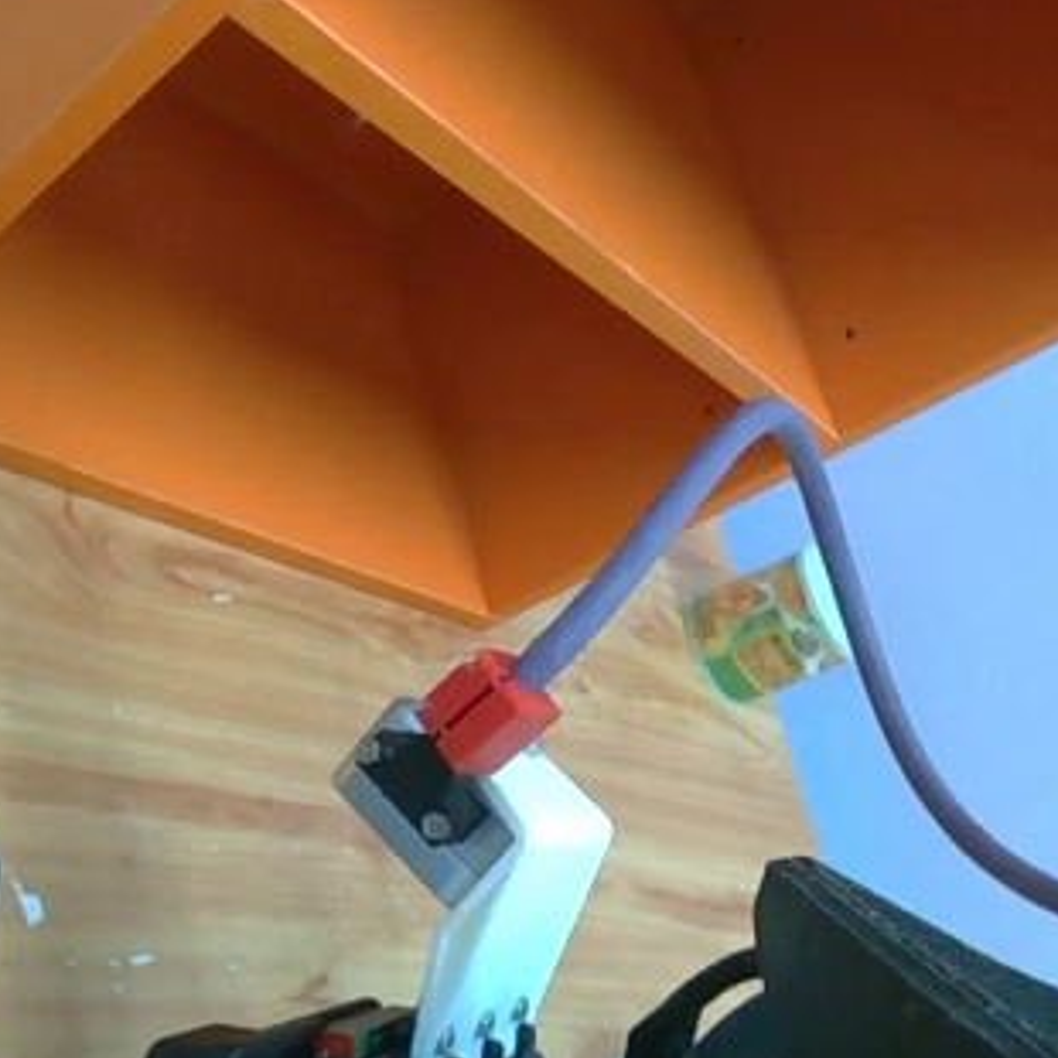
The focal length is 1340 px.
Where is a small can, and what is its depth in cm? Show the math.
Location: (769, 626)
Edge pixels: (745, 574), (793, 683)
Size in the image = sqrt((793 - 745)^2 + (683 - 574)^2) = 119 px
Real size: about 7.3 cm
Distance from the camera = focal length * real size / size in the image = 1340 * 7.3 / 119 = 82.2 cm
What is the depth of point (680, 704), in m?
0.79
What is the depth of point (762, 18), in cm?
57.3
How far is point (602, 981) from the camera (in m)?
0.60
